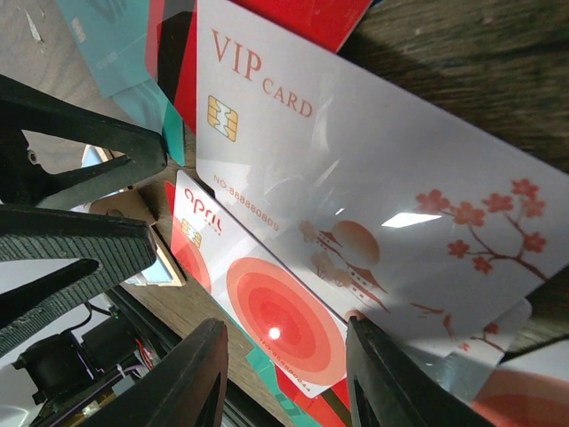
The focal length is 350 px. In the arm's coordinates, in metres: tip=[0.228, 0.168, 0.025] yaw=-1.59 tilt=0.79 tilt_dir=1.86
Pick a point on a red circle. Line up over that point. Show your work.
Red circle: pixel (268, 298)
Going straight down, the gripper lands at: (317, 311)
Error right in the picture ≈ -0.020 m
Error up in the picture ≈ -0.010 m (as if seen from straight overhead; perspective puts the point's pixel above the landing spot)
Picture right, in the arm's axes = (cos(yaw), sin(yaw)) = (cos(-1.59), sin(-1.59)) = (-0.019, -1.000)
Picture up, in the arm's axes = (-sin(yaw), cos(yaw)) = (1.000, -0.019)
Move = error right × picture right + error up × picture up = -0.020 × (-0.019, -1.000) + (-0.010) × (1.000, -0.019) = (-0.010, 0.020) m
Goal = tip + move = (0.228, 0.168) + (-0.010, 0.020) = (0.218, 0.188) m
Distance to move = √((-0.010)² + 0.020²) = 0.022 m
Lined up before the move (within 0.02 m)? 0.022 ≥ 0.02, so no
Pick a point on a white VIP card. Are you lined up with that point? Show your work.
White VIP card: pixel (326, 159)
Going straight down, the gripper lands at: (317, 311)
Error right in the picture ≈ -0.001 m
Error up in the picture ≈ 0.050 m
Picture right, in the arm's axes = (cos(yaw), sin(yaw)) = (cos(-1.59), sin(-1.59)) = (-0.019, -1.000)
Picture up, in the arm's axes = (-sin(yaw), cos(yaw)) = (1.000, -0.019)
Move = error right × picture right + error up × picture up = -0.001 × (-0.019, -1.000) + 0.050 × (1.000, -0.019) = (0.050, 0.000) m
Goal = tip + move = (0.228, 0.168) + (0.050, 0.000) = (0.278, 0.168) m
Distance to move = √(0.050² + 0.000²) = 0.050 m
Lined up (within 0.02 m)? 0.050 ≥ 0.02, so no
